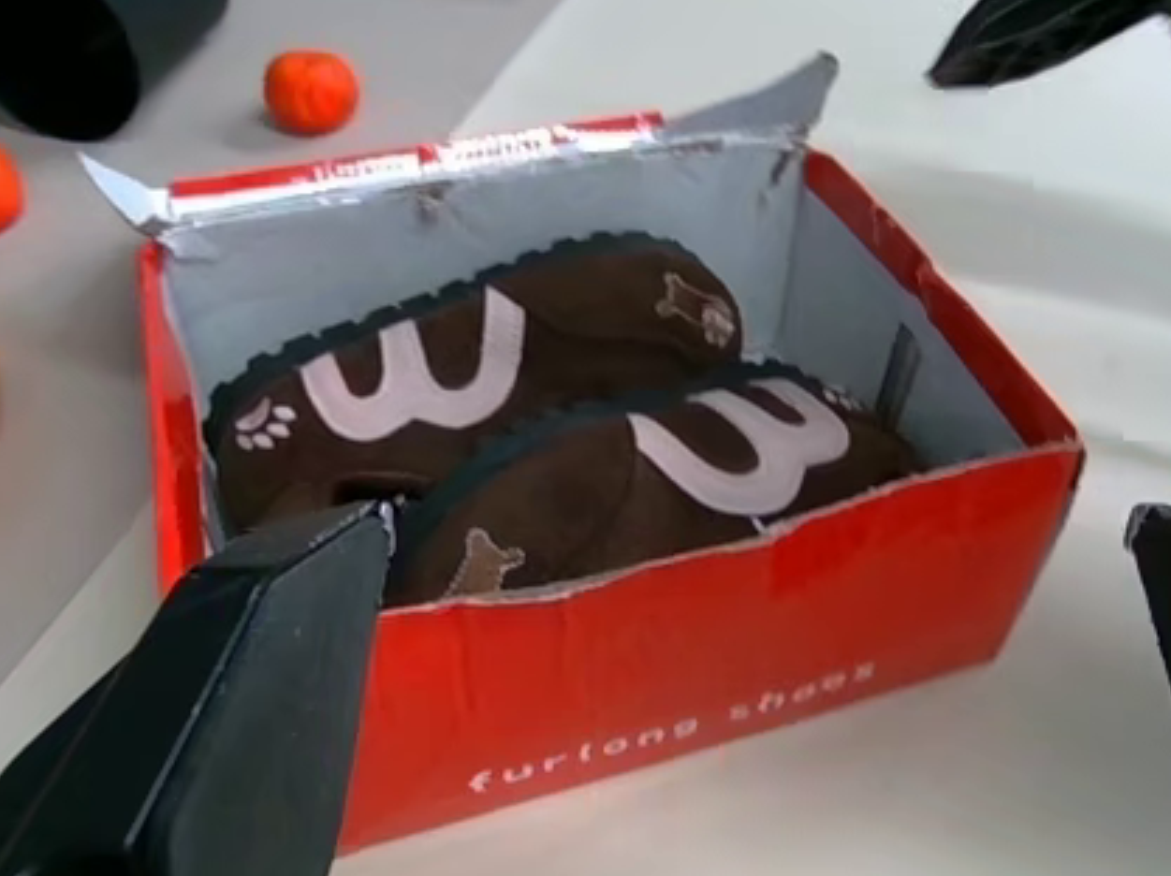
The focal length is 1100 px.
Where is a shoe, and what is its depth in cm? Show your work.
Location: (372, 408)
Opposite edges: (218, 470), (721, 284)
Size in the image = √((721 − 218)² + (470 − 284)²) = 536 px
Actual size ≈ 14.5 cm
Distance = focal length × actual size / size in the image = 1100 × 14.5 / 536 = 29.8 cm
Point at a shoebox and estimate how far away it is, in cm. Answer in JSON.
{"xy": [509, 697], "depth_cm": 23.3}
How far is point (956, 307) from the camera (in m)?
0.28
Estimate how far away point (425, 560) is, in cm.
23.3
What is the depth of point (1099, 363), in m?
0.41
